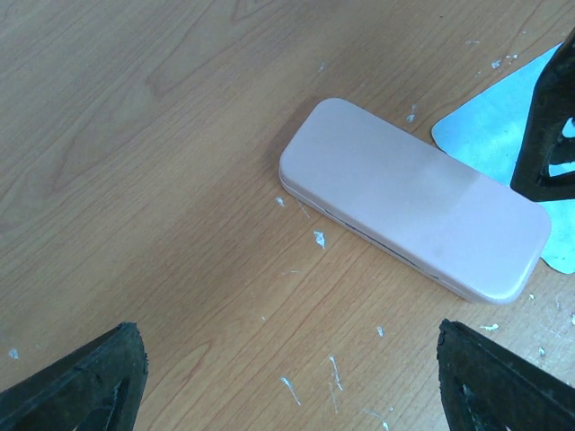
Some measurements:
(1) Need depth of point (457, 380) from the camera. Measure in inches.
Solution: About 3.3 inches.
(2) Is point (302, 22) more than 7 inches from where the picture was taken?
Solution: yep
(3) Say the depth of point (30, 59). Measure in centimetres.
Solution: Depth: 29.6 centimetres.
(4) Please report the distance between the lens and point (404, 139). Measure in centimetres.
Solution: 22.3 centimetres or so.
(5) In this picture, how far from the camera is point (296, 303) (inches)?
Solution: Around 9.0 inches.
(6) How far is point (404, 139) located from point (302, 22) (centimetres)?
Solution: My estimate is 14.2 centimetres.
